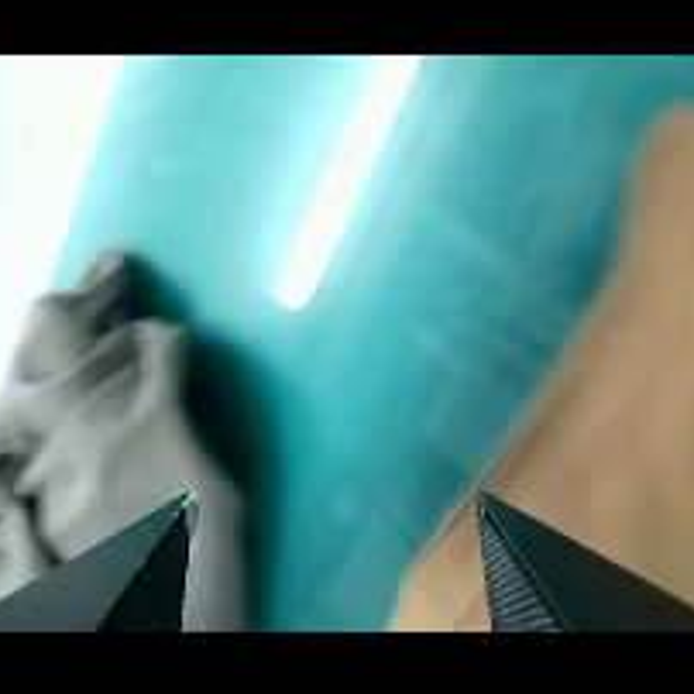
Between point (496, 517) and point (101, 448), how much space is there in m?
0.26

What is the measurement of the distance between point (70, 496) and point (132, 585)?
0.835 ft

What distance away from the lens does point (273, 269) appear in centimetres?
37.0

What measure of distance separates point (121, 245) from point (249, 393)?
0.16 meters

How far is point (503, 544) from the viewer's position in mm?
171

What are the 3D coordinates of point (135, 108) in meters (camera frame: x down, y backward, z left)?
(-0.145, -0.477, 0.128)

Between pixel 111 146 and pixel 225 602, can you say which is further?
pixel 111 146

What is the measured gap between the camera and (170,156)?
0.44 meters

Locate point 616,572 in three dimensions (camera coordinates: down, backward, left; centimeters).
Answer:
(4.2, -14.7, -5.0)

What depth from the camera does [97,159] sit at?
51.1cm

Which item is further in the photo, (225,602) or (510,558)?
(225,602)

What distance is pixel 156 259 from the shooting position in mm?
450

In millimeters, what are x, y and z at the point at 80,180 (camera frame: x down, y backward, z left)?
(-113, -528, 180)

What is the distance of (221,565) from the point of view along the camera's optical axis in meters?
0.34

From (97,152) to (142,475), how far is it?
0.25m

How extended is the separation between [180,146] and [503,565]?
0.33 m

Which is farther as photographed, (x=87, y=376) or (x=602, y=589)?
(x=87, y=376)

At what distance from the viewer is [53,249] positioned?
554 mm

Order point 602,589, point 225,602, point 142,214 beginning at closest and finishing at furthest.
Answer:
point 602,589, point 225,602, point 142,214

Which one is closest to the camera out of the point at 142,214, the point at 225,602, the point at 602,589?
the point at 602,589

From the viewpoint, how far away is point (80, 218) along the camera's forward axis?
52.5 cm

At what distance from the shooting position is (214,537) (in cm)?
34.3
